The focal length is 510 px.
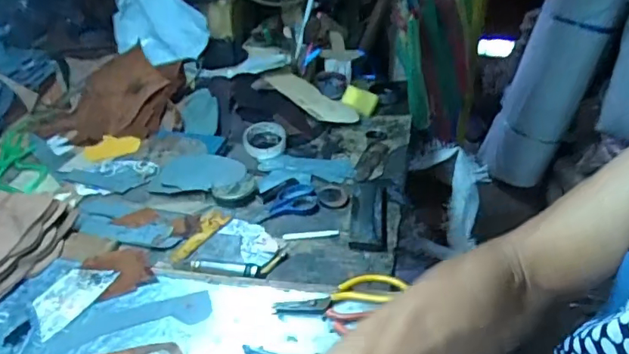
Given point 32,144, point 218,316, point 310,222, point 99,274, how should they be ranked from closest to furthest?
1. point 218,316
2. point 99,274
3. point 310,222
4. point 32,144

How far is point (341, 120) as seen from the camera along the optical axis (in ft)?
3.59

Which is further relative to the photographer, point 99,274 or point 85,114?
point 85,114

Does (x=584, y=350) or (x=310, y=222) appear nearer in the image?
(x=584, y=350)

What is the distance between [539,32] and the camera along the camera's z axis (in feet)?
6.06

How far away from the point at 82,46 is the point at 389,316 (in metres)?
1.38

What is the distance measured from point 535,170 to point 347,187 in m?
1.49

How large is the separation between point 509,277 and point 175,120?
841mm

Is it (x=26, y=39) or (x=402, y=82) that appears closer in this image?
(x=402, y=82)

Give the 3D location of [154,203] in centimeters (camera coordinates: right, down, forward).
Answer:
(-27.7, 4.6, 89.3)

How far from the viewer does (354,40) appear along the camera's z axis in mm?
1410

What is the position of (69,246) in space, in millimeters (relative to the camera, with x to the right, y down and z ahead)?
(-378, 108, 799)

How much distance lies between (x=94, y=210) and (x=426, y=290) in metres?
0.70

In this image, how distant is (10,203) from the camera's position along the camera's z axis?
0.80 meters

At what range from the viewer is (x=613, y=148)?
1.79m

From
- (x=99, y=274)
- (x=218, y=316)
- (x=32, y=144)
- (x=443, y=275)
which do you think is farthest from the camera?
(x=32, y=144)

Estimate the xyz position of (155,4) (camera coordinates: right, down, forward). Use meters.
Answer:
(-0.368, -0.398, 1.187)

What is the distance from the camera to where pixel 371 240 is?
76.4cm

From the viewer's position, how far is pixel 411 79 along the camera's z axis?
119.6cm

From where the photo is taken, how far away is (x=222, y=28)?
127.5 centimetres

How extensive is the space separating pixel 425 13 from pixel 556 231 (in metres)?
0.87

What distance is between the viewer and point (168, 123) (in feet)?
3.48

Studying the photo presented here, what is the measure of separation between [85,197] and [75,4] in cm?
73.9
